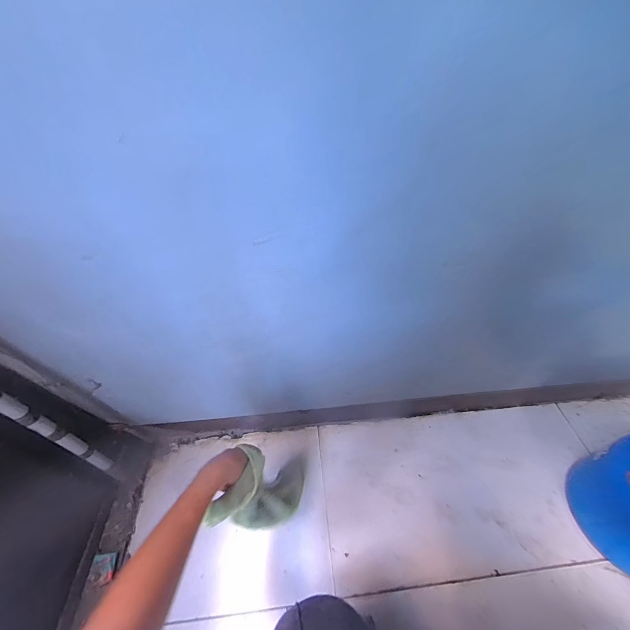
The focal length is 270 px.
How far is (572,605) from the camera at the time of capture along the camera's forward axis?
47.1 cm

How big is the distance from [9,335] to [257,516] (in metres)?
0.468

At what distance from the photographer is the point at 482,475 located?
603 mm

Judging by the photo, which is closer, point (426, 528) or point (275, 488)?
point (275, 488)

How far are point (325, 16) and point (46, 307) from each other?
623 millimetres

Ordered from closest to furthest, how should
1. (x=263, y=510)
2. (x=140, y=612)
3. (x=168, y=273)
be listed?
(x=140, y=612)
(x=263, y=510)
(x=168, y=273)

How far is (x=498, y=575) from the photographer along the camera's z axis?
1.666 ft

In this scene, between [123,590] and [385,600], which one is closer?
[123,590]

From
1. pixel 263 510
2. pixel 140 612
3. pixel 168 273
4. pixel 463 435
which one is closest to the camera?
pixel 140 612

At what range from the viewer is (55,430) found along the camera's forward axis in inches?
17.66

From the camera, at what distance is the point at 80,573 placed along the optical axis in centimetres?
52.9

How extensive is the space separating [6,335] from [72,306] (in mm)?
84

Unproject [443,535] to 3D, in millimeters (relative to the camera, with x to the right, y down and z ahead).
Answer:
(260, 445, 555)

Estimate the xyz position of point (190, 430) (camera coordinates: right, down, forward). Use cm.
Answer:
(-32.5, 30.2, 71.6)

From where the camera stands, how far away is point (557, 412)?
673mm

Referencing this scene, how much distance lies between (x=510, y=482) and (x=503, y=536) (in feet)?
0.349

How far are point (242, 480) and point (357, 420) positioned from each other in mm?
358

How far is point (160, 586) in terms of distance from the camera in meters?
0.291

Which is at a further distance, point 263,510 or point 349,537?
point 349,537

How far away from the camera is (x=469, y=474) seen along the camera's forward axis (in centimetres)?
60.6

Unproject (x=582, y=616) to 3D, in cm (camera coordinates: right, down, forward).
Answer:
(44.9, 50.8, 46.2)

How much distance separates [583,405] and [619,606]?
372 mm

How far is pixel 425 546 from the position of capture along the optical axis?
1.798 feet
